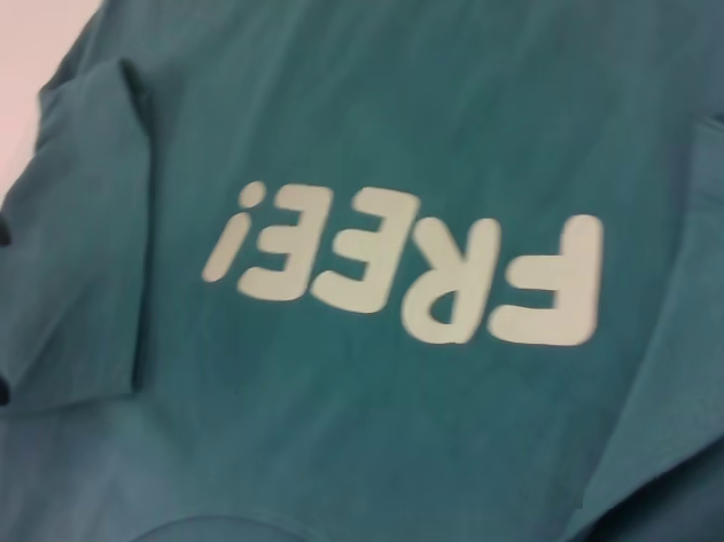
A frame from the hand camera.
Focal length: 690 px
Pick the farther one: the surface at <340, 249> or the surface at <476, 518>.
The surface at <340, 249>, by depth.
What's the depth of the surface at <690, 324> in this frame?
I'd estimate 21.4 cm.
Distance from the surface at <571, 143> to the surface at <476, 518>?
Just about 13.7 cm.
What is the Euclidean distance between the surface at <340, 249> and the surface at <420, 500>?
They're about 10.7 cm apart.
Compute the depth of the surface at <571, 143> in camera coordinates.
About 25.8 cm from the camera.
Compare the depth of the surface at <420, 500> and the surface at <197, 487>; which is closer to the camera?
Should be the surface at <420, 500>.
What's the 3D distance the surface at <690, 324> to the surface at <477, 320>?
Straight line: 6.8 cm.
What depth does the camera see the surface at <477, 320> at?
The depth is 24.8 cm.
